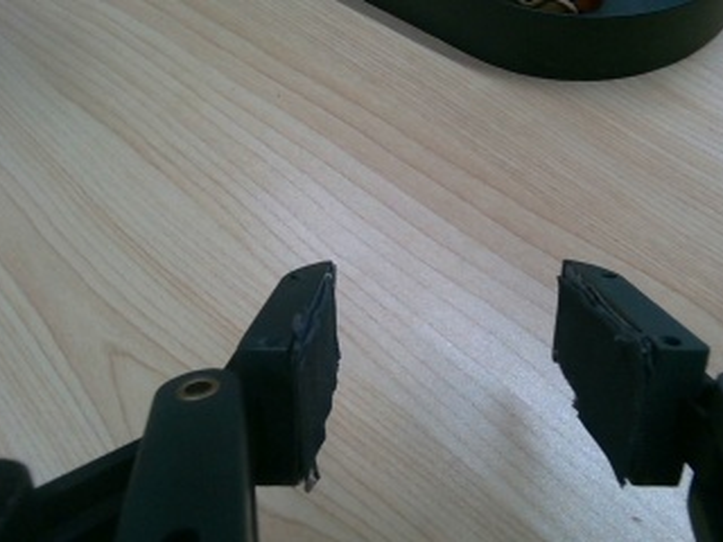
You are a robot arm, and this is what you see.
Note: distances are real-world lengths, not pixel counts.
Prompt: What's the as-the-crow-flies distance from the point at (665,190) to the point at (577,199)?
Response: 31 millimeters.

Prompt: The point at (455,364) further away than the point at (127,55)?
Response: No.

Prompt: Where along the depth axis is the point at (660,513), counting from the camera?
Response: 123 millimeters.

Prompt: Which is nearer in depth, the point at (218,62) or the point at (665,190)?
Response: The point at (665,190).

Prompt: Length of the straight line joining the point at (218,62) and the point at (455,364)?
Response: 179 millimeters.

